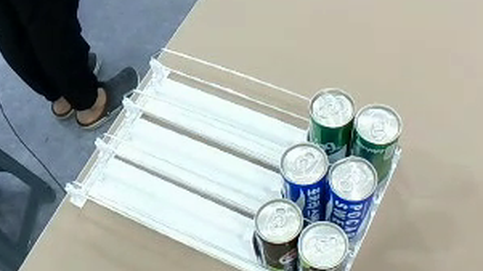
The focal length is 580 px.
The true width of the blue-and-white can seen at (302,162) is 1.7in.
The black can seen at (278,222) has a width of 1.7in.
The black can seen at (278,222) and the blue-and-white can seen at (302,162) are 2.7in apart.
